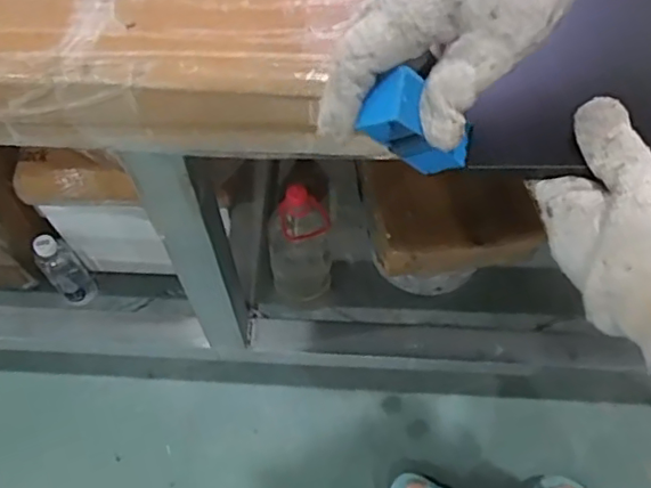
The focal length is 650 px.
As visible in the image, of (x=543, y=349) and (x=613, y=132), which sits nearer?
(x=613, y=132)

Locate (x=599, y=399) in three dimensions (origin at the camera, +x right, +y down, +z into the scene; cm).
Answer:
(44.7, 25.5, 108.3)

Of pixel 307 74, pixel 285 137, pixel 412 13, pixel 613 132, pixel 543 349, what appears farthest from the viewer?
pixel 543 349

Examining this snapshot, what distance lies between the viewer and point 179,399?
3.600ft

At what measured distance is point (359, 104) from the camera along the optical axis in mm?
299

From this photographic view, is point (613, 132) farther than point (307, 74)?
No

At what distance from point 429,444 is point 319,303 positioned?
30.8 centimetres

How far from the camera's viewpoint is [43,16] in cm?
41.6

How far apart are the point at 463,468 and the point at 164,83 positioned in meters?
0.856

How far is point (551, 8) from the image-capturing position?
0.275 m

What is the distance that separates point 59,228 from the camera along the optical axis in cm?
109.2

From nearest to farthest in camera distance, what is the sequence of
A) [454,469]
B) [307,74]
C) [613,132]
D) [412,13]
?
1. [412,13]
2. [613,132]
3. [307,74]
4. [454,469]

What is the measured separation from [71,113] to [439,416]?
2.796 ft

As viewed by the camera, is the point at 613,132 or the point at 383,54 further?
the point at 613,132

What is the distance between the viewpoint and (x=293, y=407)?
1097mm

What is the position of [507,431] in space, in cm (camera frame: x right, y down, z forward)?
(29.8, 30.7, 107.8)

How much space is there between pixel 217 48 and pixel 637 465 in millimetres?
936

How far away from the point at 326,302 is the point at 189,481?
0.386m

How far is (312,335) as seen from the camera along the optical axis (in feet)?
2.931

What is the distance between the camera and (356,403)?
43.37 inches

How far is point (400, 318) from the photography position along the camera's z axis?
1.164 metres

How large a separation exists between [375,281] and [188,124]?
0.831 metres

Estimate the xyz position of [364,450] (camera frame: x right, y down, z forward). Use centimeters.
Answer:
(6.3, 33.8, 106.7)
